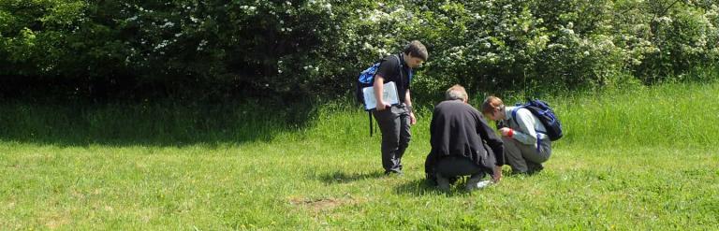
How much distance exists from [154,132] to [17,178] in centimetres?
417

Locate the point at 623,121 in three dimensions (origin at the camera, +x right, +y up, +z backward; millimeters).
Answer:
(3902, -83, -10344)

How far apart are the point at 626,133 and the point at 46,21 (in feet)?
30.8

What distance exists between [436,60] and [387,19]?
1131 mm

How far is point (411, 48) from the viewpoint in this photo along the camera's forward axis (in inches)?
266

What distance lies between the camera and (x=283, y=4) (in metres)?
10.4

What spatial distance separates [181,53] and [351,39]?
113 inches

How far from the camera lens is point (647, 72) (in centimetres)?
1327

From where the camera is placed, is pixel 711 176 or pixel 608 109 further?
pixel 608 109

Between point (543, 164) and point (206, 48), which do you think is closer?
point (543, 164)

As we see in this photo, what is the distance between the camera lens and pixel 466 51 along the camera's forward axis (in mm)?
11742

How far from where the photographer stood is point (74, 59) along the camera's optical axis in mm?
11586

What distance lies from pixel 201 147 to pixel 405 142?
429cm

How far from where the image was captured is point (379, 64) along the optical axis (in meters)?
6.91

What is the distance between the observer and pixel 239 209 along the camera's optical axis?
19.0 ft

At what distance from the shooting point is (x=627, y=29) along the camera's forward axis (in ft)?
41.9

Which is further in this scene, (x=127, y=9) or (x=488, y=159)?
(x=127, y=9)

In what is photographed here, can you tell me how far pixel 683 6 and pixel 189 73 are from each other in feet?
31.5

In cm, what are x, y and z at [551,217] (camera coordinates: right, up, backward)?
(150, -79, -543)

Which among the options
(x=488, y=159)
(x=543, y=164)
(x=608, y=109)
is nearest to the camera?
(x=488, y=159)

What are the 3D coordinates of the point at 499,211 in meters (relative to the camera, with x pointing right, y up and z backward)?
(1.11, -0.77, -5.55)

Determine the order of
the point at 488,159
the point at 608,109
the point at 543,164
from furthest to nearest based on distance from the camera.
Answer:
the point at 608,109
the point at 543,164
the point at 488,159

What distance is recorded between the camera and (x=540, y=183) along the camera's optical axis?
6609 millimetres
